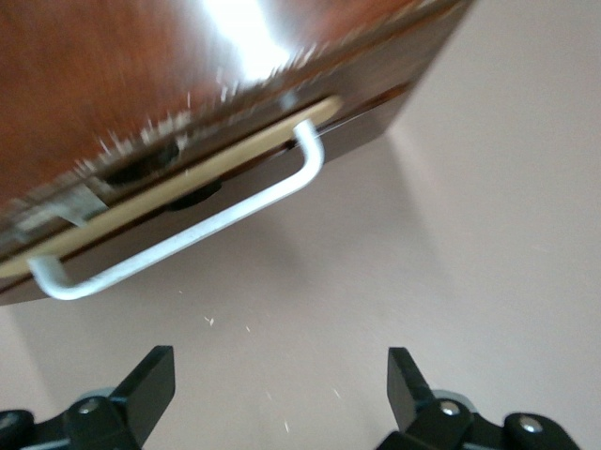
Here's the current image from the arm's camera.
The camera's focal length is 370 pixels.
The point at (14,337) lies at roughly 34.6 centimetres from the camera.
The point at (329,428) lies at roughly 33.8 centimetres from the camera.
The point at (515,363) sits 34.2 centimetres from the camera.
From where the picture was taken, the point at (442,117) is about 35.8 centimetres away.
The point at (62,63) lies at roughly 14.3 centimetres from the camera.
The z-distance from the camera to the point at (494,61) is 36.1 centimetres.
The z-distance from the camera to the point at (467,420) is 10.1 centimetres.
